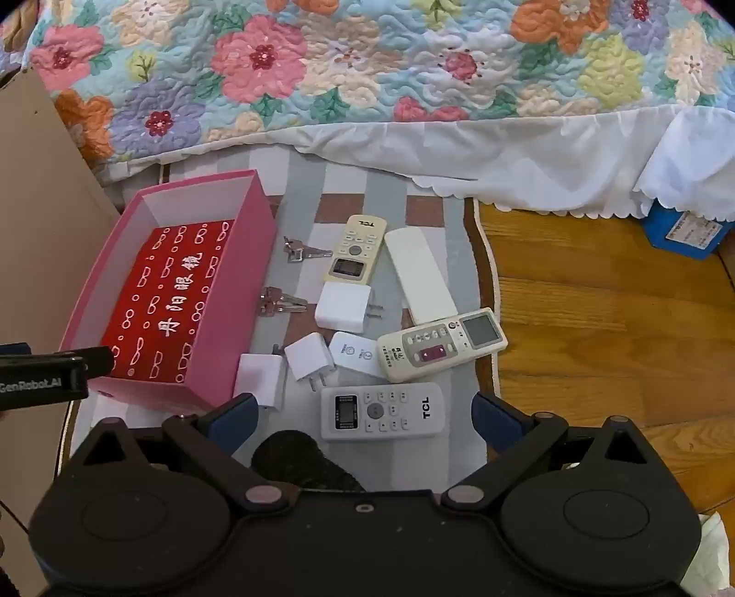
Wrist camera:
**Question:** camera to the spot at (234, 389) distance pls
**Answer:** About 12.8 in.

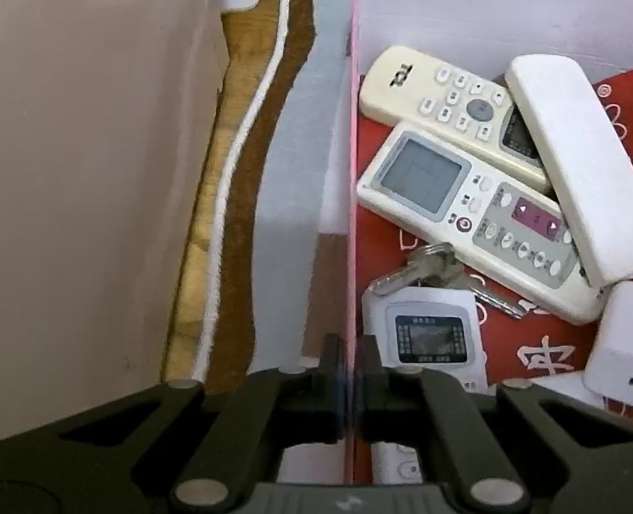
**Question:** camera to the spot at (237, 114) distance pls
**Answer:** About 12.3 in.

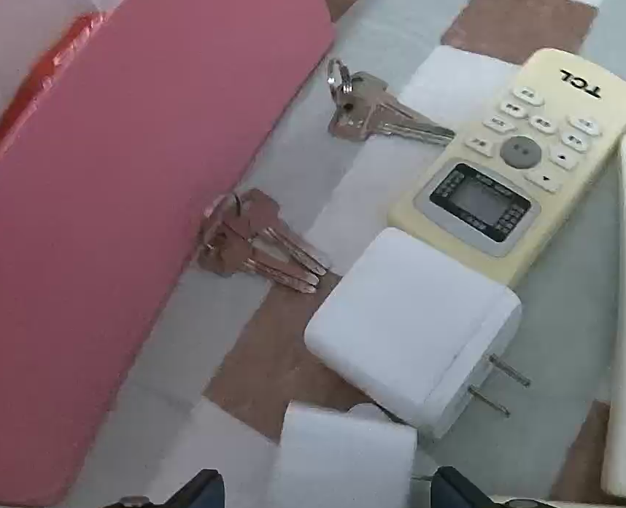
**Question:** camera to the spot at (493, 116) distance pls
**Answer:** About 8.3 in.

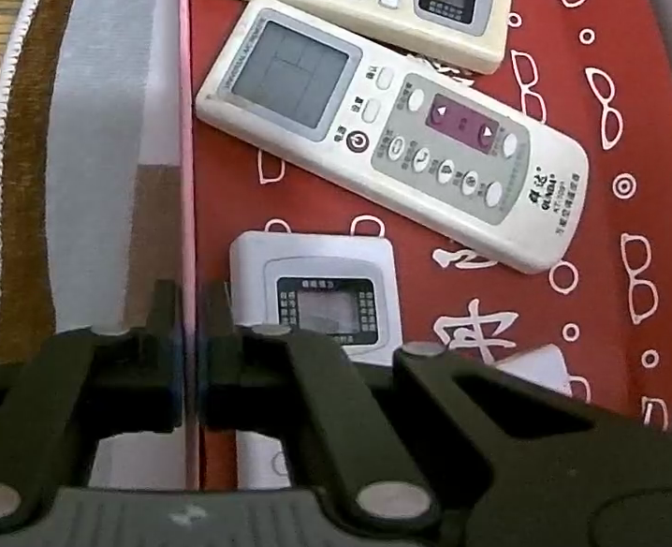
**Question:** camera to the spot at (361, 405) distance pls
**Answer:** About 3.3 in.

